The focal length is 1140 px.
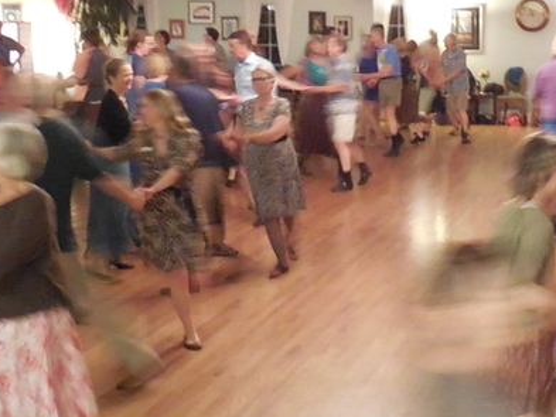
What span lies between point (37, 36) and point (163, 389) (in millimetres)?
10827

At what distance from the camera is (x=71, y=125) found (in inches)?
189

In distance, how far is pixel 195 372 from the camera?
4777 millimetres

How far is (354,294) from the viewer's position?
5941 millimetres

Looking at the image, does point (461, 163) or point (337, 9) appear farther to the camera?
point (337, 9)

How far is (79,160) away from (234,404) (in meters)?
1.19

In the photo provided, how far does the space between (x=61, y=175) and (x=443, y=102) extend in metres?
8.39

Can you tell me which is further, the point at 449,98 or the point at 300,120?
the point at 449,98

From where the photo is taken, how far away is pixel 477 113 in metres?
14.5

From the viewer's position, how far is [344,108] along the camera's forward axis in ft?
28.9

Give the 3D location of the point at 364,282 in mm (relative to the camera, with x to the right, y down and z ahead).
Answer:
(471, 401, 6214)

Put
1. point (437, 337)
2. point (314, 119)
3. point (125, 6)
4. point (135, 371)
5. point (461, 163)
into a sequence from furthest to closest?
1. point (125, 6)
2. point (461, 163)
3. point (314, 119)
4. point (135, 371)
5. point (437, 337)

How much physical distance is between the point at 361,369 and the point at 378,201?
4.05 meters

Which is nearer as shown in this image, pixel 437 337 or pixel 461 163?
pixel 437 337

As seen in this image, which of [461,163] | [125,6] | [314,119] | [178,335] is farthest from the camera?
[125,6]

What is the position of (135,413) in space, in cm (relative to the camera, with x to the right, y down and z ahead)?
(-52, 76, 432)

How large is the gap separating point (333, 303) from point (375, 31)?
6603 mm

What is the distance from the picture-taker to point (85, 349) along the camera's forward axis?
5.09 m

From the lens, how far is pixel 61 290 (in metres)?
3.46

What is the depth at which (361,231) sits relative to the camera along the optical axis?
759 cm

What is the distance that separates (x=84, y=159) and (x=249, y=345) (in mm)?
1104

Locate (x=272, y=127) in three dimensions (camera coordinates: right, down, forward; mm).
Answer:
(-25, -423, 6028)

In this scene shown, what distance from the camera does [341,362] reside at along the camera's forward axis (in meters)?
4.83
